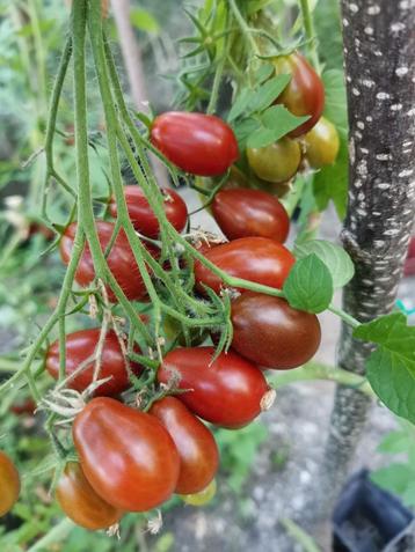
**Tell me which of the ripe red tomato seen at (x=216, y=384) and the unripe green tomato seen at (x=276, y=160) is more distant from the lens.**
The unripe green tomato sits farther back.

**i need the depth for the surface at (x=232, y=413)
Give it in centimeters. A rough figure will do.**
Its depth is about 39 centimetres.

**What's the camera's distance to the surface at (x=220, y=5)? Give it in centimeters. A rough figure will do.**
Approximately 50 centimetres.

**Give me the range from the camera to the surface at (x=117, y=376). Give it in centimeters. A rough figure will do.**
Its depth is about 40 centimetres.

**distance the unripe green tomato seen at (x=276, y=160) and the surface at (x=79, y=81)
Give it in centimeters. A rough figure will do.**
~14 centimetres

